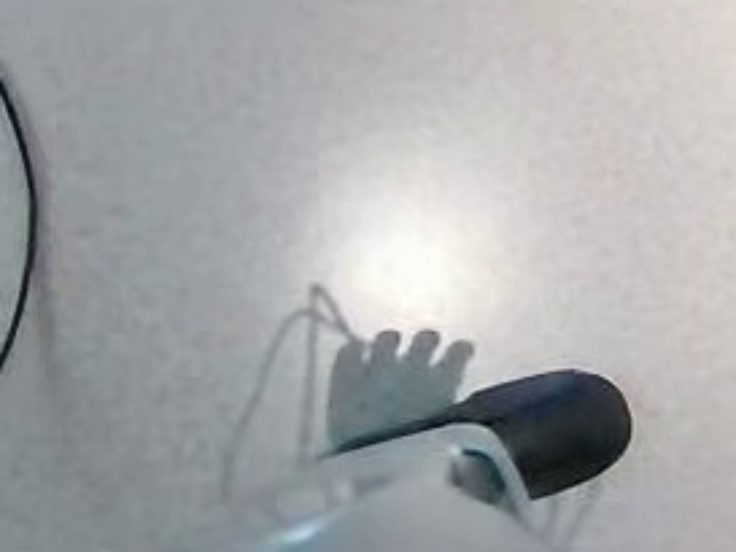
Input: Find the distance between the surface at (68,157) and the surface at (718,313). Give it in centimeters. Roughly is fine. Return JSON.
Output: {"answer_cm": 45}
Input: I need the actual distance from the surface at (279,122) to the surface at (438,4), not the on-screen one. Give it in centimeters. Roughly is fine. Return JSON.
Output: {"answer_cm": 15}
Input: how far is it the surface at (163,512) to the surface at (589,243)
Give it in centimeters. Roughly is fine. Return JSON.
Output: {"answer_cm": 32}
